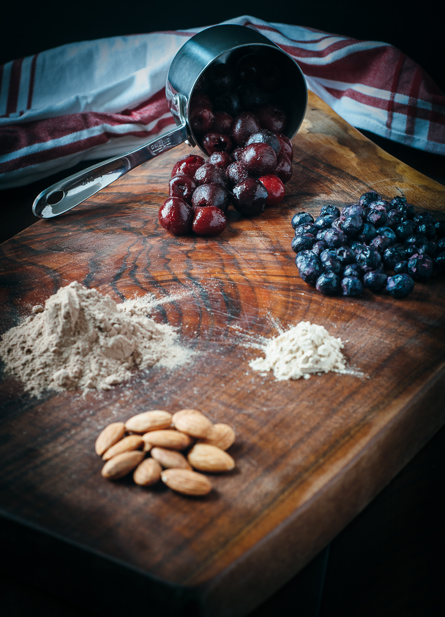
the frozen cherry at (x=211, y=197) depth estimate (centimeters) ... 41
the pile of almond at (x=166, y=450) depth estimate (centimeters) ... 29
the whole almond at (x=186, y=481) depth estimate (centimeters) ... 28
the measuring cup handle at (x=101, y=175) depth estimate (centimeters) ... 43
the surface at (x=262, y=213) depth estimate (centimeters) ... 43
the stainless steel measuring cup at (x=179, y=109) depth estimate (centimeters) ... 44
